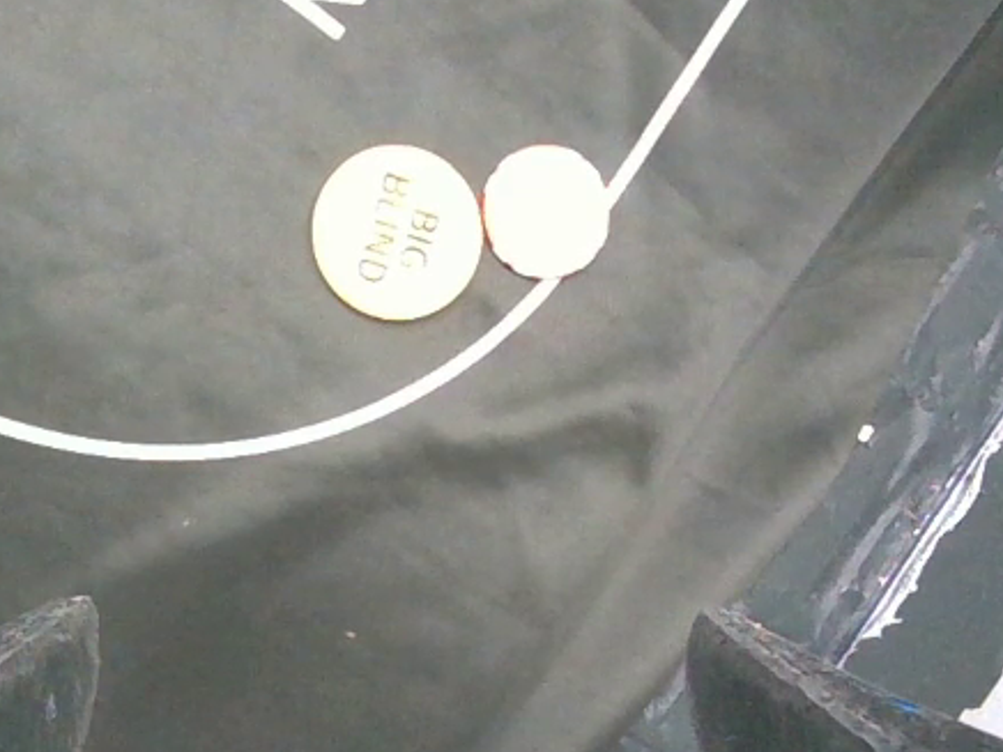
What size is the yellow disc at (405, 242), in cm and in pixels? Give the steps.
True size ≈ 5.1 cm
Edges: (335, 172), (459, 296)
Size in the image = √((459 − 335)² + (296 − 172)²) = 175 px
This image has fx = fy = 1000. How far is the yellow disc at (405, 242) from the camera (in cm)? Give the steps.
Distance from the camera = focal length × true size / size in the image = 1000 × 5.1 / 175 = 29.1 cm
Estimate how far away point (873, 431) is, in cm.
33.2
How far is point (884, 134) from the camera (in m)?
0.320
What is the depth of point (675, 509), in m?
0.322
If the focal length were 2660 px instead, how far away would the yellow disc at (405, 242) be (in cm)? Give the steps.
Distance from the camera = focal length × true size / size in the image = 2660 × 5.1 / 175 = 77.5 cm
